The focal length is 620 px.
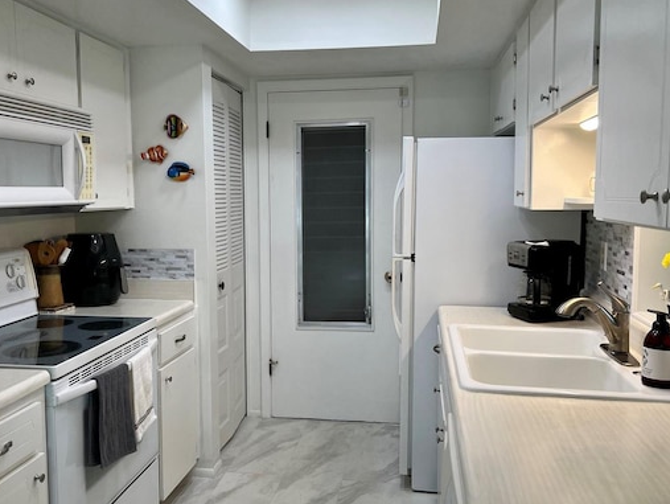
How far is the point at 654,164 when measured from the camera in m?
1.14

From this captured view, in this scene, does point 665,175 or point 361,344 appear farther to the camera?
point 361,344

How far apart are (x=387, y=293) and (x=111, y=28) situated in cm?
211

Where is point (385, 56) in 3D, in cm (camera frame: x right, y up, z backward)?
(26, 103, -329)

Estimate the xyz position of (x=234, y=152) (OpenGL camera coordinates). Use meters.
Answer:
(-0.59, 0.58, -3.60)

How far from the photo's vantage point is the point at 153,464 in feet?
8.32

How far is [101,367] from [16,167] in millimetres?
757

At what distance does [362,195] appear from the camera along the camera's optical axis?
3781 mm

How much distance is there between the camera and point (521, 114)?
8.49 ft

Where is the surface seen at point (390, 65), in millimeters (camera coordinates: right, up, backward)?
(310, 1046, -3498)

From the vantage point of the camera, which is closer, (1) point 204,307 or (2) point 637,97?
(2) point 637,97

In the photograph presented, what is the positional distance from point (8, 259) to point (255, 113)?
1764mm

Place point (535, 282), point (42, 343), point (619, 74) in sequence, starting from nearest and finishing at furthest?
point (619, 74), point (42, 343), point (535, 282)

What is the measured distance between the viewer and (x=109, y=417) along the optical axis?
2.09m

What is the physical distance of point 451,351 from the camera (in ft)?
6.82

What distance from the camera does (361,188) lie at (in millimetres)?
3776

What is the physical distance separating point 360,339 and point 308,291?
44 centimetres

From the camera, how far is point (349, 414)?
3.91m

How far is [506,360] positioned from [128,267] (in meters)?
1.92

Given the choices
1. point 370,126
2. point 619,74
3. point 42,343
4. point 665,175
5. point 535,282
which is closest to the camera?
point 665,175

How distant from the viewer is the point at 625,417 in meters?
1.51

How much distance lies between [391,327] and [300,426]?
2.71ft

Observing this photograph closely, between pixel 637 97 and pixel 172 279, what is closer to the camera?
pixel 637 97
